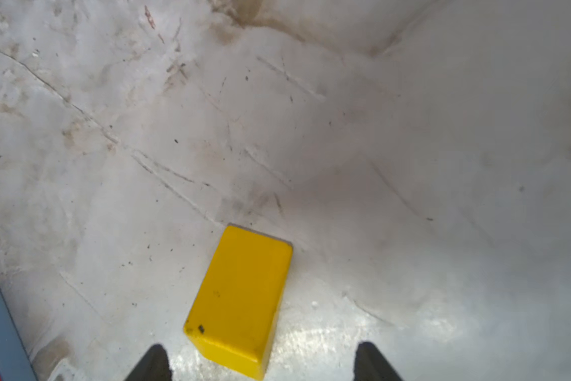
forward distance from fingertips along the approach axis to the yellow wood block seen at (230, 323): 0.8 inches
